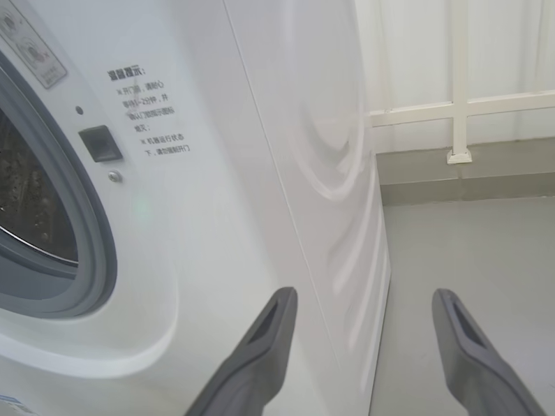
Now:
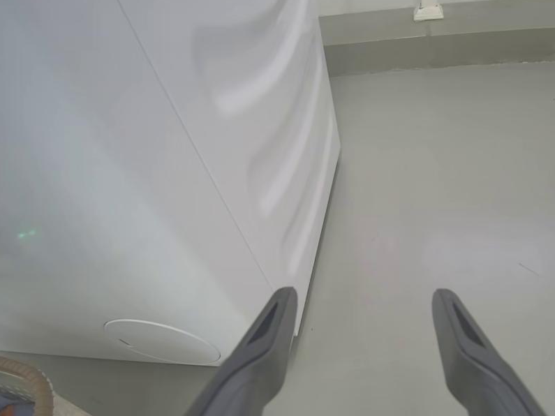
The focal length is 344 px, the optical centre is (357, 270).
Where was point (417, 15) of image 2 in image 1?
[450, 160]
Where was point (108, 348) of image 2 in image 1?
out of view
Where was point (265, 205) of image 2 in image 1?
[350, 341]
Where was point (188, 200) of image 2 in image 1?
[319, 356]
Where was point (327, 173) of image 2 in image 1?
[383, 297]
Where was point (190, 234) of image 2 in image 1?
[319, 377]
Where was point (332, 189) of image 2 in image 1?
[386, 307]
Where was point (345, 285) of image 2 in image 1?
[402, 397]
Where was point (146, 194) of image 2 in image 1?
[305, 359]
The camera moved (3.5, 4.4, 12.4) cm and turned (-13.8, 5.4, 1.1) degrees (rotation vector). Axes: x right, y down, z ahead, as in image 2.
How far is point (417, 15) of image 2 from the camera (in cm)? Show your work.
In image 1: (450, 160)
Lens distortion: small
With the camera's turn undone = (450, 160) rotated by (13.8, -5.4, -1.1) degrees = (421, 61)
Shift in y = 61 - 15 = 46 px
Pixels from centre = 61 - 270 = -209 px
Depth = (focal length * move down - pixels from centre * move ahead) / shift = (344 * 4.4 - (-209) * 12.4) / 46 = (1513.6 - (-2591.6)) / 46 = 4105.2 / 46 = 89.2 cm
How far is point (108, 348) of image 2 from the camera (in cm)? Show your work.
In image 1: out of view, so can't triangulate
Depth: about 36.8 cm
